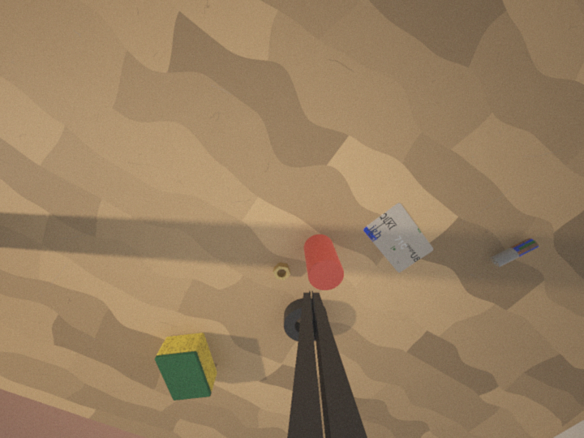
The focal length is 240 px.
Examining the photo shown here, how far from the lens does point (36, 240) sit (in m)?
0.296

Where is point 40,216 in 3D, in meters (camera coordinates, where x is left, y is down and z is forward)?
(0.297, -0.003, 0.285)

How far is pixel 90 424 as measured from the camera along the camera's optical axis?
61.66 inches

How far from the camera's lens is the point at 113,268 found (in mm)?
312

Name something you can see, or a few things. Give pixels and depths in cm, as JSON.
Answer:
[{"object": "sponge", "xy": [186, 366], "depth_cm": 32.7}, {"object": "nut", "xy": [281, 267], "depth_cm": 30.7}, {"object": "card", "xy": [398, 238], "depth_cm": 30.6}, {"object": "battery", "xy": [514, 252], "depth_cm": 30.5}, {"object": "cylinder", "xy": [323, 263], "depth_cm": 24.4}]

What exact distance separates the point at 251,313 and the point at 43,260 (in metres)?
0.272

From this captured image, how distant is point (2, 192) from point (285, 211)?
32.2 centimetres

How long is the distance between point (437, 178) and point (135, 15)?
1.133 feet

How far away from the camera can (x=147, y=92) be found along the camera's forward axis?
0.791 ft

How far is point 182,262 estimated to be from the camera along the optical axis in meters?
0.312

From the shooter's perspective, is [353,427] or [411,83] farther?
[411,83]

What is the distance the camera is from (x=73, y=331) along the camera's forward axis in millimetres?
348

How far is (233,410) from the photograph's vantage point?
42.1cm

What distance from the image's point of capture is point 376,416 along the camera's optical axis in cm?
43.7

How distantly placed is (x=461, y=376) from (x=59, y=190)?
2.086 feet

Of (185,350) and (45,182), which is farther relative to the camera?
(185,350)

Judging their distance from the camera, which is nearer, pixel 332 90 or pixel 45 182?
pixel 332 90

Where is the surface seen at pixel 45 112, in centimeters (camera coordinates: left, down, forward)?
(25.1, -10.8, 24.5)
